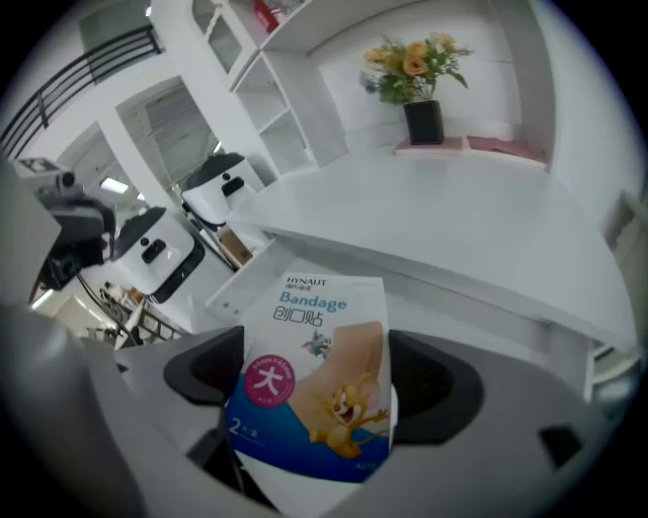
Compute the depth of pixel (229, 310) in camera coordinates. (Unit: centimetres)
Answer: 30.9 cm
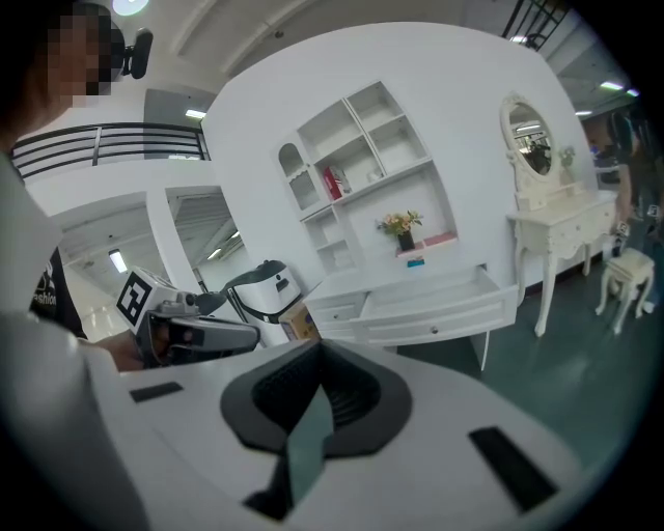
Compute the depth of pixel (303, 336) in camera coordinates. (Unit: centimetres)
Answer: 104.0 cm
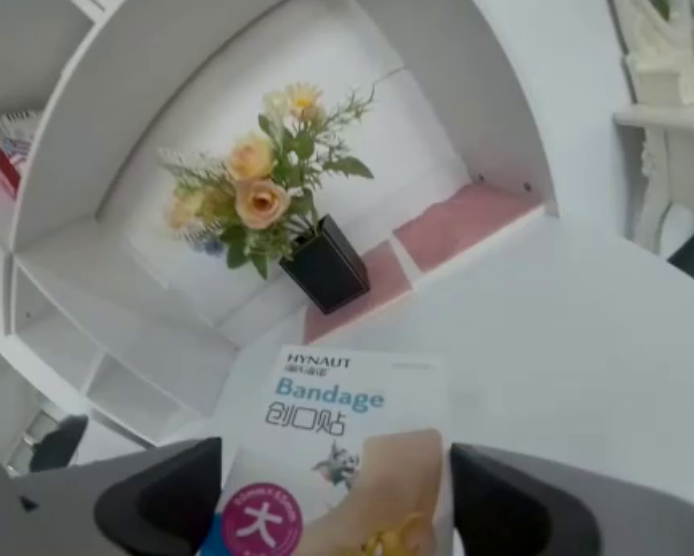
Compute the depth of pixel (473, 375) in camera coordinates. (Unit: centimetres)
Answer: 18.8 cm
